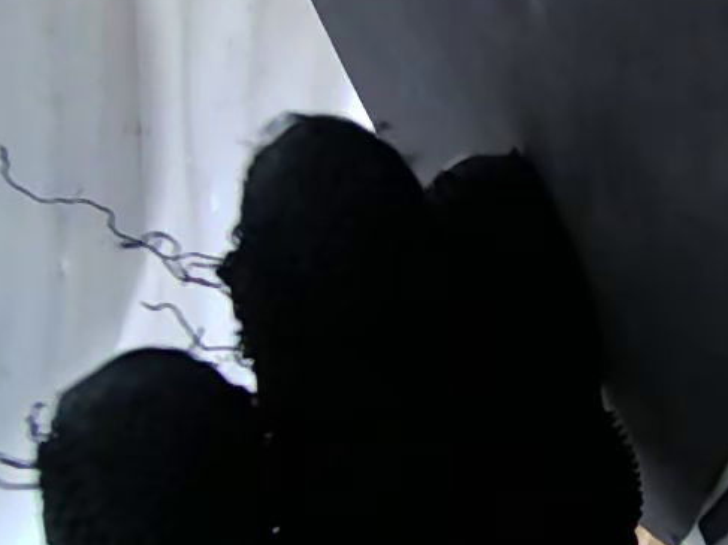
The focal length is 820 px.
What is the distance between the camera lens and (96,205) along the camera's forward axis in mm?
219

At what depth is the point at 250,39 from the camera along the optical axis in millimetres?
254

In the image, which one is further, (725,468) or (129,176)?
(129,176)

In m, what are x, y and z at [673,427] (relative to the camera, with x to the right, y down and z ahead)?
(0.037, 0.019, 0.093)

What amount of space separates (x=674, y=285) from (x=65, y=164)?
0.160 m

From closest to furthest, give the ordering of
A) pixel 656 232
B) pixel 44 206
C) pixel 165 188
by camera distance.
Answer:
pixel 656 232 → pixel 44 206 → pixel 165 188

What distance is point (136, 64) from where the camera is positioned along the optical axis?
0.719ft

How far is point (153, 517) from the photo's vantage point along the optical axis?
0.086 metres

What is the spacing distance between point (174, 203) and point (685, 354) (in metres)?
0.181

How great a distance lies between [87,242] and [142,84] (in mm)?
40

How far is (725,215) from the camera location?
71 mm

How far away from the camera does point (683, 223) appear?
78mm

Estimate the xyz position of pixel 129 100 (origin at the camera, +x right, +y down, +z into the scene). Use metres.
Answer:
(-0.052, -0.040, 0.220)

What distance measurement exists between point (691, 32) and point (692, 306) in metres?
0.028

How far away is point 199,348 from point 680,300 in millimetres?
203

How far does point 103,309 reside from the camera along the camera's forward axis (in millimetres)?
229

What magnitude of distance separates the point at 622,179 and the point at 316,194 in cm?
3.5

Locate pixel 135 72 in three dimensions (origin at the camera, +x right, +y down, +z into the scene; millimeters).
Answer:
(-50, -46, 220)

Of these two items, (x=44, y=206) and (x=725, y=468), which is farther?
(x=44, y=206)

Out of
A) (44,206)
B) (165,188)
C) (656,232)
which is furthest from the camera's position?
(165,188)

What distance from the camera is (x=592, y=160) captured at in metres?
0.090

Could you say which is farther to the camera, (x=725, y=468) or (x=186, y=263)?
(x=186, y=263)

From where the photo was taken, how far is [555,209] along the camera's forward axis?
10.4 centimetres
